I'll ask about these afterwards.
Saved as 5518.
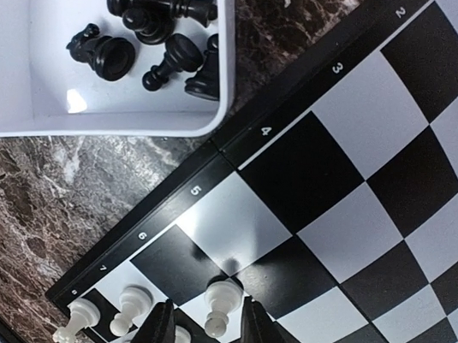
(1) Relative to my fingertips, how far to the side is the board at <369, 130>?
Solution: Right 5.4 cm
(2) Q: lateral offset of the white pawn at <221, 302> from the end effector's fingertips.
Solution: Right 0.5 cm
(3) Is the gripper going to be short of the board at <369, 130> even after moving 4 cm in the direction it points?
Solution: Nope
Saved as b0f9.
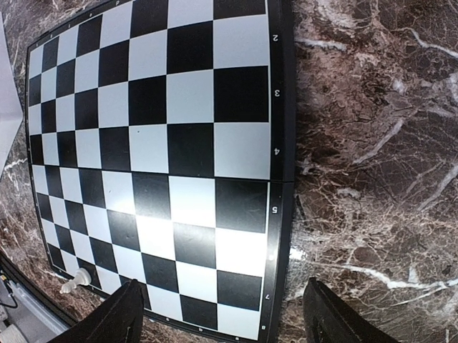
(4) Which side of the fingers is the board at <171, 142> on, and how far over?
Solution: Left 3.2 cm
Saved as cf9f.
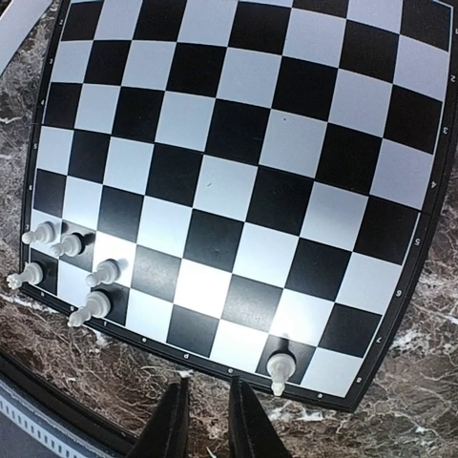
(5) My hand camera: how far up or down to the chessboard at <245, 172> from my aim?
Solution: Up 3.9 cm
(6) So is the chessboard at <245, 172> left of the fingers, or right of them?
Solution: Right
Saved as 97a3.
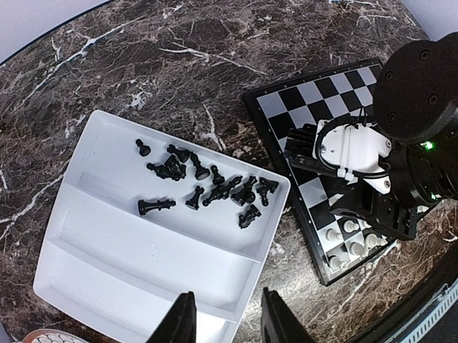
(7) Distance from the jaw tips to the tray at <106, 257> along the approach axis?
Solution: 15.0 cm
